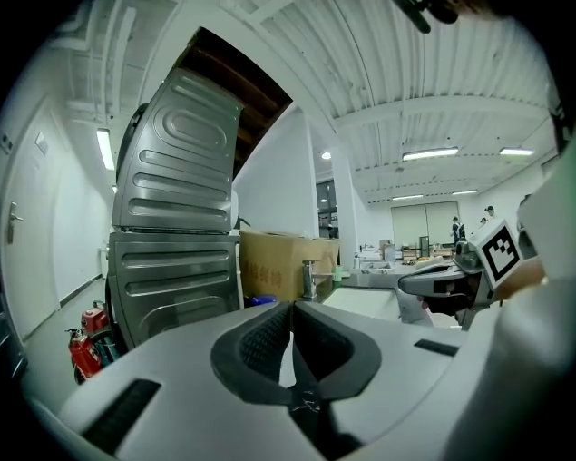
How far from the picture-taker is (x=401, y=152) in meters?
2.136

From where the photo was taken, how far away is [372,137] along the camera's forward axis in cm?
195.8

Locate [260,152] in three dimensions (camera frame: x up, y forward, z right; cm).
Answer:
(110.4, 175.8, -38.2)

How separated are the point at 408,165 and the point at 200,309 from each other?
13.189 ft

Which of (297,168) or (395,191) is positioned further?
(395,191)

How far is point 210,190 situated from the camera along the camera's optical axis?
1.805 feet

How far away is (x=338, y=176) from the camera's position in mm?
1941

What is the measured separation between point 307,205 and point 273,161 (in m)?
0.788

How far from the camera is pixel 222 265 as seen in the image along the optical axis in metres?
0.572

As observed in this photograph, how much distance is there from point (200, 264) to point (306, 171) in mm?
1234

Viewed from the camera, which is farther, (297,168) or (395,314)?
(297,168)

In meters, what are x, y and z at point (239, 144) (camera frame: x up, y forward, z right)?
(1.145, 1.602, -0.651)

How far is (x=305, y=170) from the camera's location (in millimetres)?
1335

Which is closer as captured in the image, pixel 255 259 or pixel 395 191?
pixel 255 259

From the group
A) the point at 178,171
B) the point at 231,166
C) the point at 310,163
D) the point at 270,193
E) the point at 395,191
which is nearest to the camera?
the point at 178,171

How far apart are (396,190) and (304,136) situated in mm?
3993

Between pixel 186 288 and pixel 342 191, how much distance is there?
2.052 m

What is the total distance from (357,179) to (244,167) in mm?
2997

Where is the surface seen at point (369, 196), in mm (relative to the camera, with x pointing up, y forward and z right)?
(1140, 4089, 2702)

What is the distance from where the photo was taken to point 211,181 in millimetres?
554

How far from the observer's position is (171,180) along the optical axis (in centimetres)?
41.3

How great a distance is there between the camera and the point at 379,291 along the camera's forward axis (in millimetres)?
581

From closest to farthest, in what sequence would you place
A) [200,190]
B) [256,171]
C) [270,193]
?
[200,190], [270,193], [256,171]
